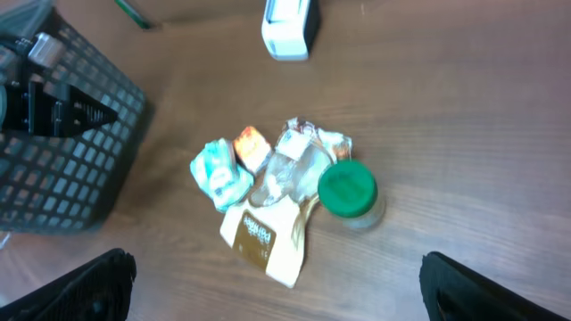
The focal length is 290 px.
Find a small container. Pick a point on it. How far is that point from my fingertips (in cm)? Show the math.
Where the fingertips would meet: at (282, 265), depth ≈ 9.5 cm
Small container: at (348, 190), depth ≈ 32.4 cm
Forward = object depth - fingertip depth = 32.4 - 9.5 = 22.9 cm
Right of the fingertips ≈ 7.3 cm
Down from the fingertips ≈ 0.0 cm
Total distance = √(forward² + right² + down²) = √(22.9² + 7.3² + 0.0²) = 24.0 cm
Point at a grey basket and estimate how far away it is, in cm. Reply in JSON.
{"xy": [62, 173], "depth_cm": 52.3}
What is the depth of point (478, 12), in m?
0.44
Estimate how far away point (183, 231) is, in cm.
51.3
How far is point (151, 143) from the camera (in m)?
0.66
